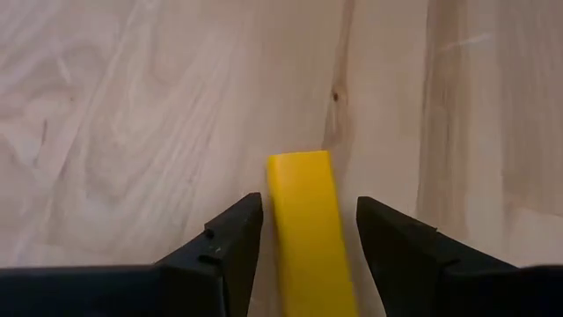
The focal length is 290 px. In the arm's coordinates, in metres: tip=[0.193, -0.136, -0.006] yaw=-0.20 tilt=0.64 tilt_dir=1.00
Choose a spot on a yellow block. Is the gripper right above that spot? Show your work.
Yellow block: at (303, 230)
Where the gripper would land: (310, 211)
Offset right in the picture ≈ -0.004 m
Offset up in the picture ≈ -0.007 m
Picture right, in the arm's axes = (cos(yaw), sin(yaw)) = (cos(-0.20), sin(-0.20)) = (0.980, -0.199)
Picture up, in the arm's axes = (-sin(yaw), cos(yaw)) = (0.199, 0.980)
Move = offset right · picture right + offset up · picture up = -0.004 · (0.980, -0.199) + (-0.007) · (0.199, 0.980) = (-0.005, -0.006) m
New position = tip + move = (0.193, -0.136) + (-0.005, -0.006) = (0.188, -0.142) m
Distance to move = √((-0.005)² + (-0.006)²) = 0.008 m
Lined up (within 0.02 m)? 0.008 < 0.02, so yes
